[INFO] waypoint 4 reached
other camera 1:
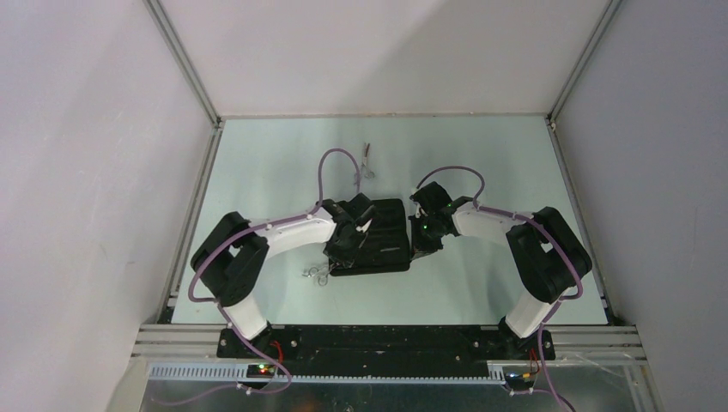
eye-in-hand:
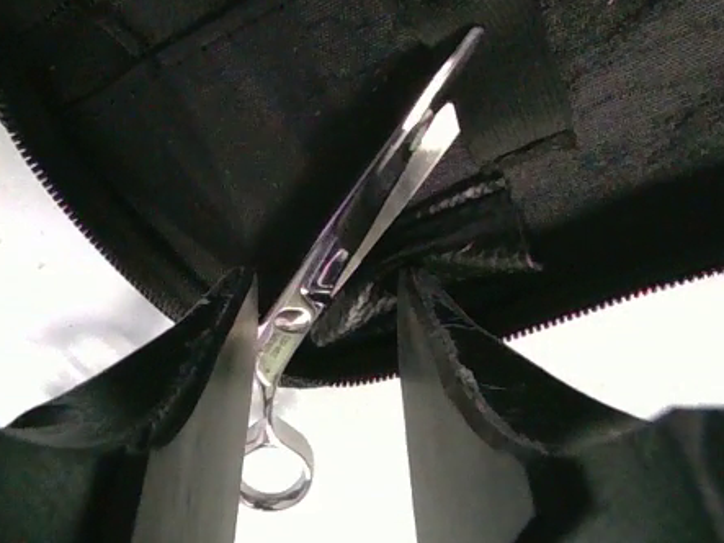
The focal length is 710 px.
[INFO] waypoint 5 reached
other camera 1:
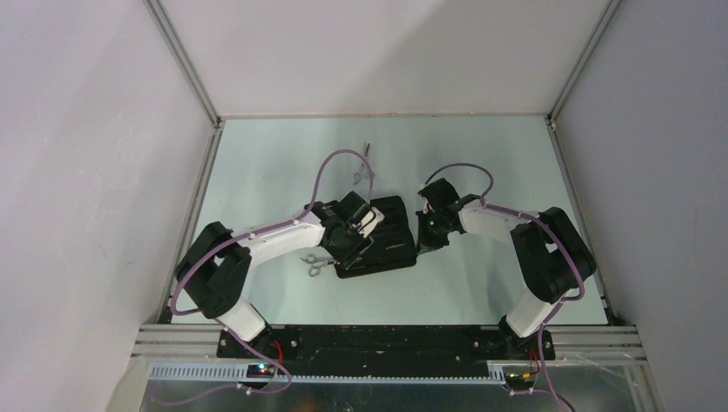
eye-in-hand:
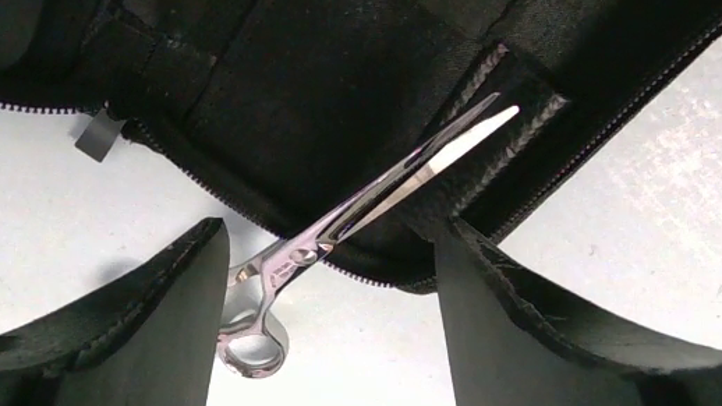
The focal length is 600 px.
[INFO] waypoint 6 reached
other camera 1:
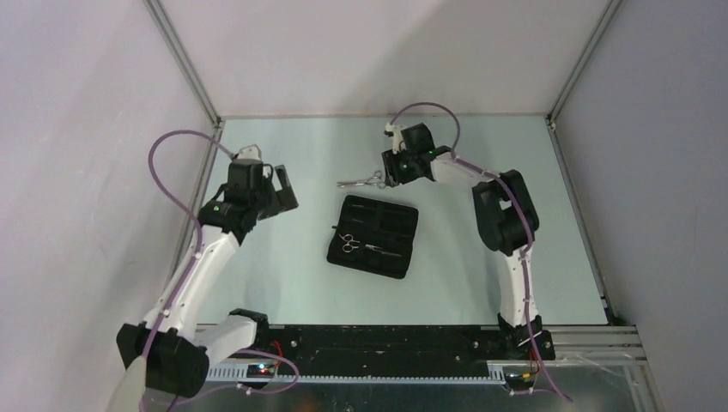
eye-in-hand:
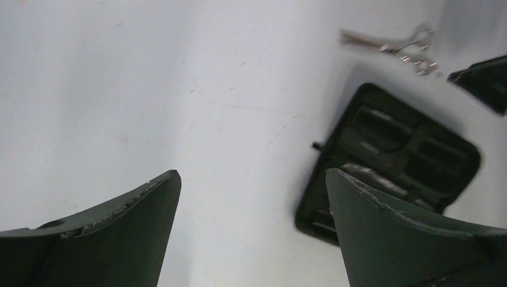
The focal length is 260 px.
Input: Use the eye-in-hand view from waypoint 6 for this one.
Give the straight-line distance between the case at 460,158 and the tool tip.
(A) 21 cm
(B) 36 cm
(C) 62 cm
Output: B
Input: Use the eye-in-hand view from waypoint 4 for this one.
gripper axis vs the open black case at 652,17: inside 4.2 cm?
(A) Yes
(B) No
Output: B
